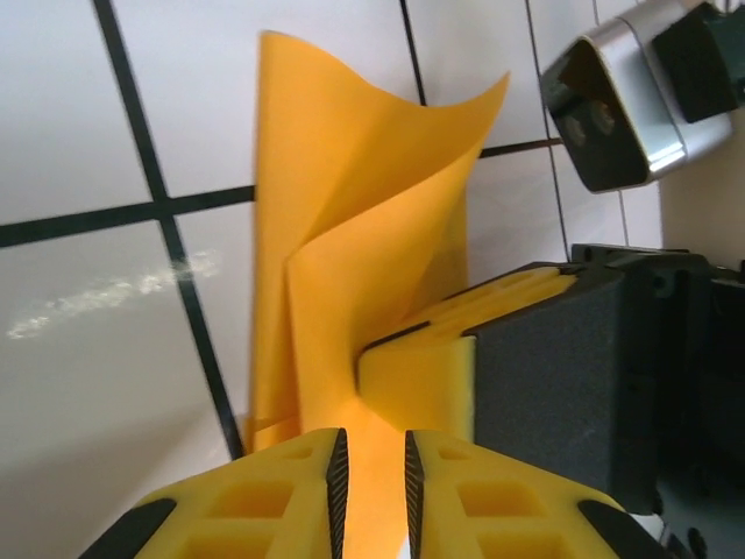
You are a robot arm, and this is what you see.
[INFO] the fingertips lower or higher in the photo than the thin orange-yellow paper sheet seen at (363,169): Lower
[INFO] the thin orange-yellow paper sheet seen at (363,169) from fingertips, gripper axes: Left: 0 in, up: 2 in and forward: 3 in
